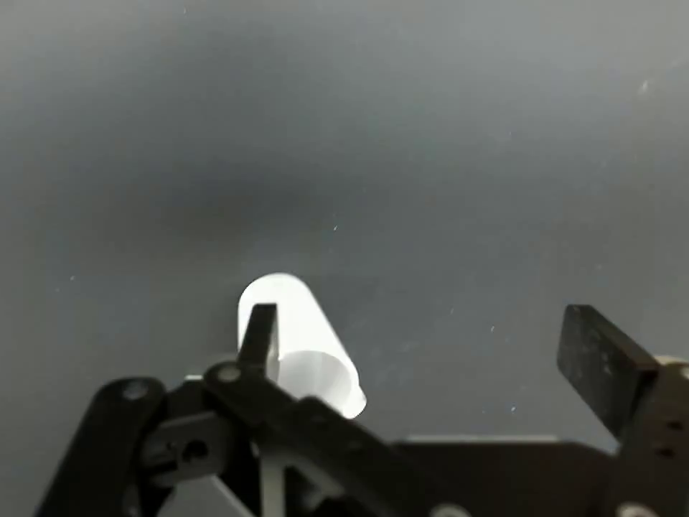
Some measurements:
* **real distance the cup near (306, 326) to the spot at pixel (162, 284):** 14 cm.
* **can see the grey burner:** NO.
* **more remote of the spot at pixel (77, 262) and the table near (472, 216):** The table near (472, 216).
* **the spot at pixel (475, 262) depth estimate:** 53 cm.
